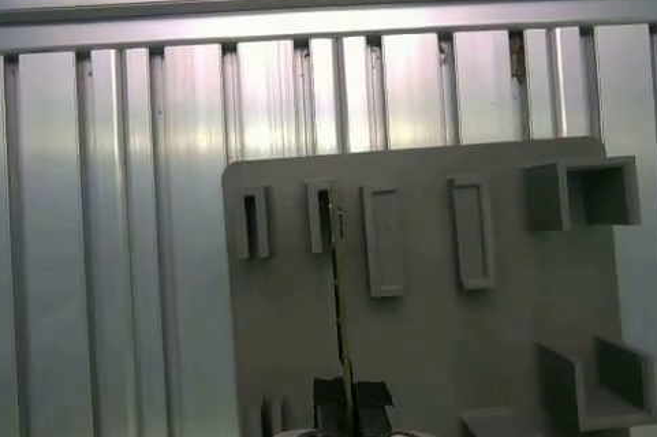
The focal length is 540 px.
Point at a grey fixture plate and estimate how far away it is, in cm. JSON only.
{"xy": [481, 309], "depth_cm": 28.5}
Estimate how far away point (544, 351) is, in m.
0.28
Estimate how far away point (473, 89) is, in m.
0.30
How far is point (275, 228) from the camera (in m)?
0.28
